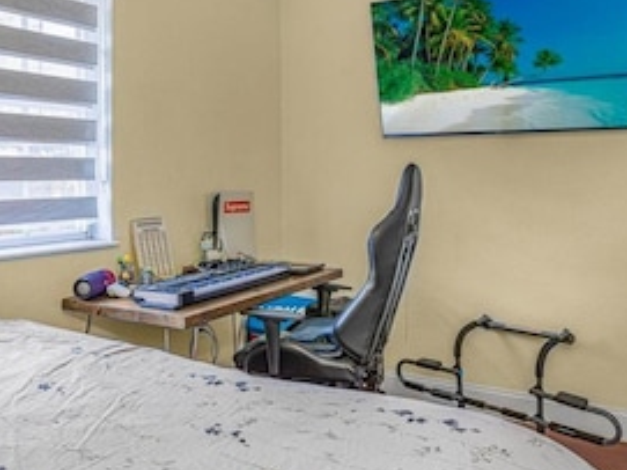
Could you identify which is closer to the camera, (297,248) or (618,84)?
(618,84)

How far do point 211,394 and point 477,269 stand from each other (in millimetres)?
2121

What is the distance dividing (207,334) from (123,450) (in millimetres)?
2039

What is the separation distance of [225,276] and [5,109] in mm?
1096

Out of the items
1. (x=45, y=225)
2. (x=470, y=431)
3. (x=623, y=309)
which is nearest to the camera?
(x=470, y=431)

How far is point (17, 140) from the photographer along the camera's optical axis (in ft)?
7.84

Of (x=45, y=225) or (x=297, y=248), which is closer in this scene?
(x=45, y=225)

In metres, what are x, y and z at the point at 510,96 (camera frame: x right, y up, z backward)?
(0.93, 0.67, -3.07)

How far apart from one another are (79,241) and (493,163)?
2.03 m

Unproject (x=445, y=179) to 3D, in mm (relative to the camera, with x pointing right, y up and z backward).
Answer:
(682, 304, -3392)

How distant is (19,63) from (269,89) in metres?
1.62

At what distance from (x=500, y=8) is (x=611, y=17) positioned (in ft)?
1.55

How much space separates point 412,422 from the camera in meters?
1.39

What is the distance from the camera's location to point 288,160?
12.7ft

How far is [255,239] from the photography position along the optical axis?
3.68 metres

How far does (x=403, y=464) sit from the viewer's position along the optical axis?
1175 mm

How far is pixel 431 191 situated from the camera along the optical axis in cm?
345

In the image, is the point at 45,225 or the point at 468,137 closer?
the point at 45,225

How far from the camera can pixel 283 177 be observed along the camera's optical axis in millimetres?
3875

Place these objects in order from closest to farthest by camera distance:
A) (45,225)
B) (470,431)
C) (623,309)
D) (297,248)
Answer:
(470,431) → (45,225) → (623,309) → (297,248)

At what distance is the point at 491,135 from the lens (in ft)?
10.6

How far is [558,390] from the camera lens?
10.6 feet

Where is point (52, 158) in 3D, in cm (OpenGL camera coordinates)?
(-107, 32, -253)
